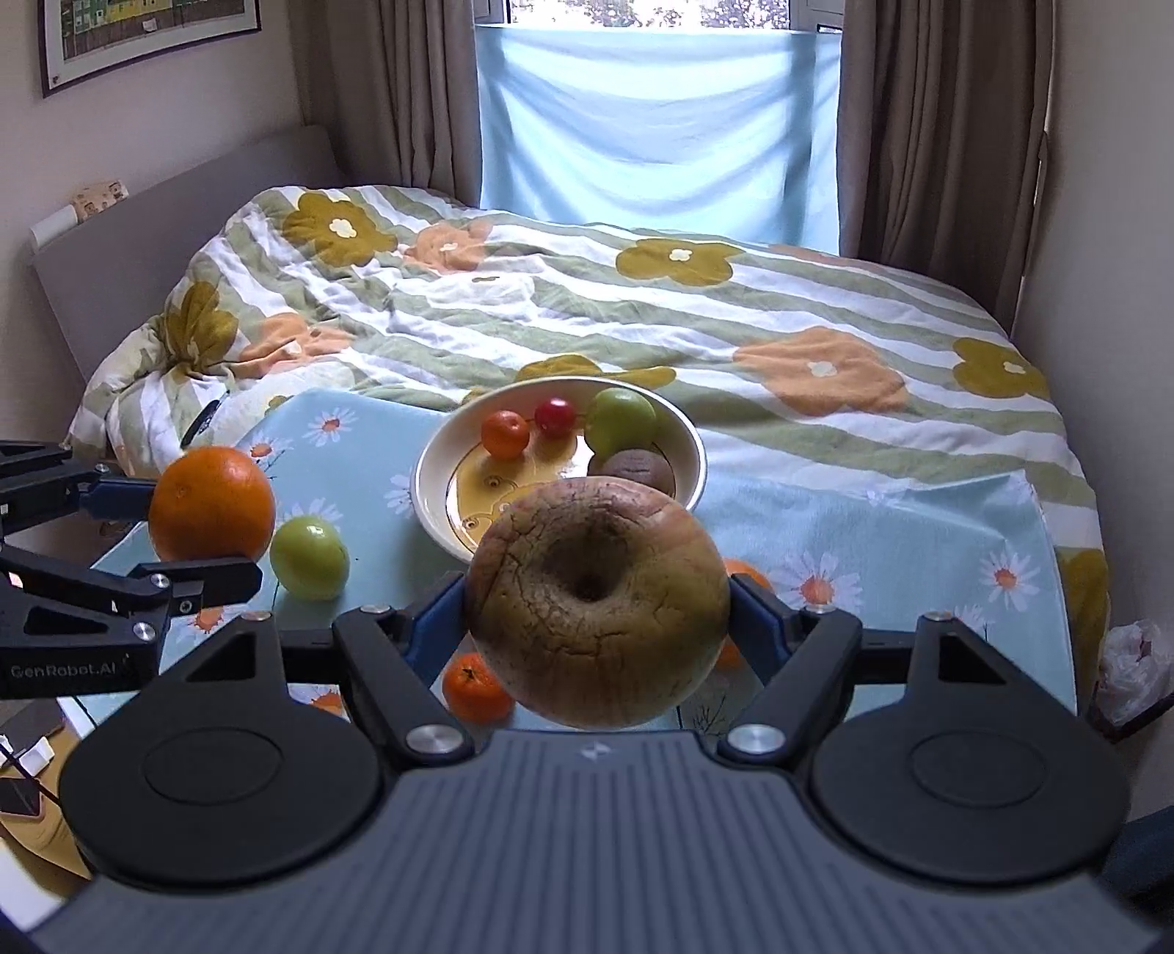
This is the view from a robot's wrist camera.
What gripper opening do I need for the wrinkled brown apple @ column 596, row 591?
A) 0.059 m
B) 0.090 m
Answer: A
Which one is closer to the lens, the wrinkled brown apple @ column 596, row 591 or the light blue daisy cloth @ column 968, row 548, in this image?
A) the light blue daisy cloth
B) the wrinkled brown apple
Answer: B
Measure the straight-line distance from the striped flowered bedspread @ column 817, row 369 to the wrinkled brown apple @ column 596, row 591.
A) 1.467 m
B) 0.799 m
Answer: B
